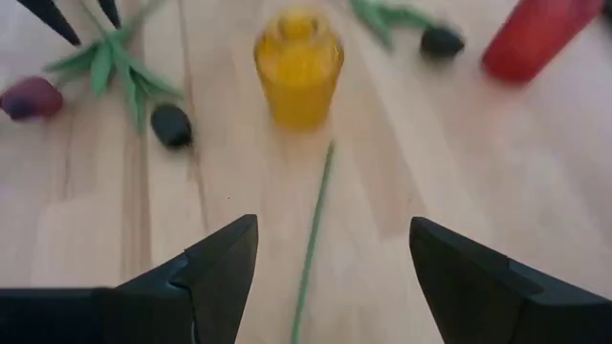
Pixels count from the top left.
Tell me the distance from the viewpoint to the red vase near (531, 35). (in mm) Roughly is fine. Spell it out.
=> Two hundred seventy-nine millimetres
If I'm looking through this camera, how far away is the surface at (241, 98)? (in mm) Roughly is fine. Spell it out.
=> Three hundred seventeen millimetres
How far into the scene is the bare green stem near (314, 229), counting from the camera? (in mm) Roughly is fine. Spell it out.
=> Two hundred sixty-three millimetres
Give the depth of the surface at (469, 322) relative to the camera. (in mm) Roughly is fine. Spell it out.
=> Seventy-four millimetres
So how far away from us is the surface at (233, 130) in this picture? (in mm) Roughly is fine. Spell it out.
=> Three hundred two millimetres
From the camera, how far is the surface at (483, 54)? (in mm) Roughly is fine. Spell it out.
=> Three hundred forty-one millimetres
